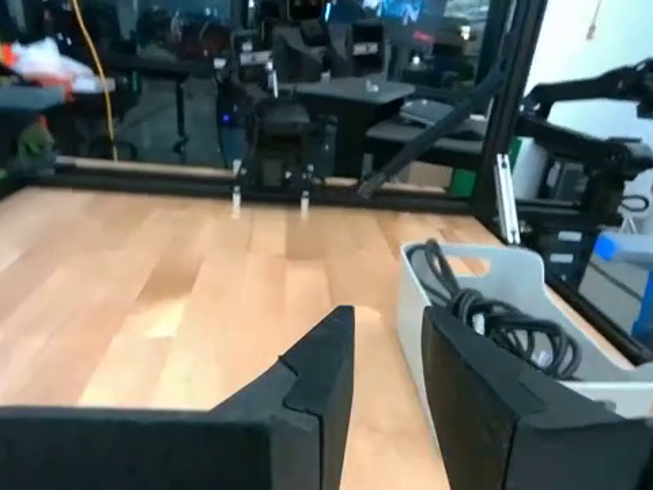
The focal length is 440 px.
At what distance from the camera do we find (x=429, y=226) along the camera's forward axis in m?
0.721

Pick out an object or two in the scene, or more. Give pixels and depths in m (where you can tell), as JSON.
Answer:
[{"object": "tray", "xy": [528, 272], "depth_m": 0.415}, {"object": "cables", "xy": [506, 327]}]

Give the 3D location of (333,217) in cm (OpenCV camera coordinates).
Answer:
(1.3, -4.5, 71.9)

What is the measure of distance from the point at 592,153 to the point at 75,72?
2027 mm

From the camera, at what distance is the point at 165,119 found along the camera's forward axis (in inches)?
119.61

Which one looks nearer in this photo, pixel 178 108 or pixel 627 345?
pixel 627 345

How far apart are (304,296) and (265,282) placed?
0.050 metres

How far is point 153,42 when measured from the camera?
2853mm

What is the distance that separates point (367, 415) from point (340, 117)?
3.026 ft

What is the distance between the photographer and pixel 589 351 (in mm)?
322

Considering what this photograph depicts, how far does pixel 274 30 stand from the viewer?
51.5 centimetres

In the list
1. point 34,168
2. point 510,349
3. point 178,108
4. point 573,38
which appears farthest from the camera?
point 178,108

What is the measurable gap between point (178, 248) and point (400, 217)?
1.220 ft

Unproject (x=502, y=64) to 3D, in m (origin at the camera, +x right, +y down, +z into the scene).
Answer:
(0.289, -0.295, 0.707)

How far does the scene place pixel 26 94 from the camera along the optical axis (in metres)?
1.692

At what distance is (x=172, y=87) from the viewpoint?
9.796 ft

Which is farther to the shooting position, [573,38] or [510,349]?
[573,38]

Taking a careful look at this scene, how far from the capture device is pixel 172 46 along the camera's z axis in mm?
2892
